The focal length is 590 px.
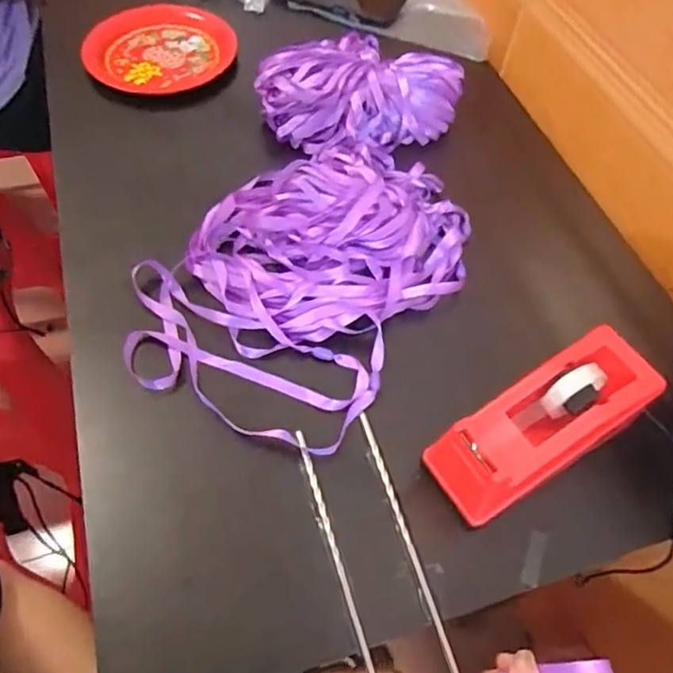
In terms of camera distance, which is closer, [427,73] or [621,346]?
[621,346]

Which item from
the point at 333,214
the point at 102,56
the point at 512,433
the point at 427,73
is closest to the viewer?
the point at 512,433

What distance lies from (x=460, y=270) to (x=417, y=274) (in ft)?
0.142

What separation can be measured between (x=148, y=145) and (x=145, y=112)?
0.148 feet

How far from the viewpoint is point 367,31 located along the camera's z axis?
0.734m

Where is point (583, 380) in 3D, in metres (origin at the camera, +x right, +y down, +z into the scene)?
(0.157, 0.028, 0.375)

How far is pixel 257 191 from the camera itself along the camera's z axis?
544 mm

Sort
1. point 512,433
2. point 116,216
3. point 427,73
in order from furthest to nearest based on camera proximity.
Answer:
1. point 116,216
2. point 427,73
3. point 512,433

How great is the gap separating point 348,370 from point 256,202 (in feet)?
0.610

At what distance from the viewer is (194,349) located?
46.0cm

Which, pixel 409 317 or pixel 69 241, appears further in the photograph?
pixel 69 241

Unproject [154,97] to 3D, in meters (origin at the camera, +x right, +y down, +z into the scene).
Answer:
(-0.196, -0.258, 0.627)

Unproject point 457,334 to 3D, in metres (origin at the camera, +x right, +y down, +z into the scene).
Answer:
(0.137, -0.003, 0.668)

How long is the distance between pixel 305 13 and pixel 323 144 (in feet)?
0.955

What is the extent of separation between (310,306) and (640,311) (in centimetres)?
34.1

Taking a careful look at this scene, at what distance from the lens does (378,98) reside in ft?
1.937

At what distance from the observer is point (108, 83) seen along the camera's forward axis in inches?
25.35

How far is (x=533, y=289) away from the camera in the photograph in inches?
25.19

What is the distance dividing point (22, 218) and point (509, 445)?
1.271 meters

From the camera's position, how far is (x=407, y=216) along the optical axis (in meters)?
0.486

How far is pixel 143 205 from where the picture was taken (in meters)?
0.742

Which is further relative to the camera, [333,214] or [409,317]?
[409,317]

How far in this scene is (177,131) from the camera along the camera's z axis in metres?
0.660
